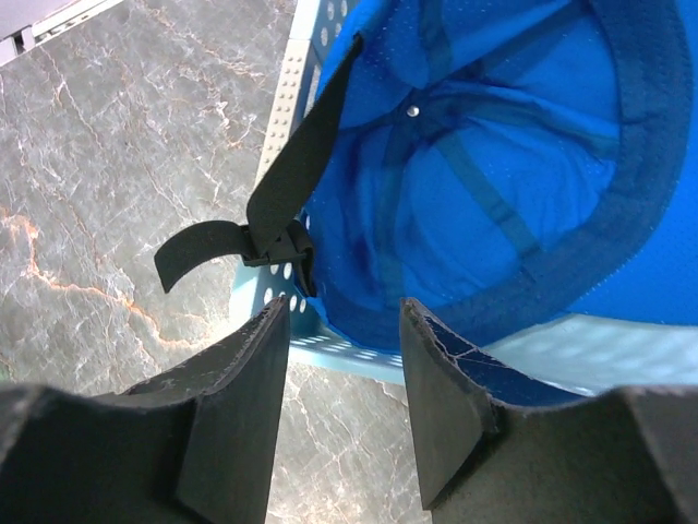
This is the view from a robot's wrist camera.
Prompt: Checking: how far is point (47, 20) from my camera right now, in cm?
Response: Maybe 36 cm.

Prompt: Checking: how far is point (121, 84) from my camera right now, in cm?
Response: Maybe 32 cm.

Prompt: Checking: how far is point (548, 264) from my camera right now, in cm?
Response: Maybe 23 cm.

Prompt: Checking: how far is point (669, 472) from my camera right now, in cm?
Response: Maybe 3 cm.

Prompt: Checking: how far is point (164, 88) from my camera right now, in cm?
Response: Maybe 31 cm.

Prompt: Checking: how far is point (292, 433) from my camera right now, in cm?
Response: Maybe 25 cm.

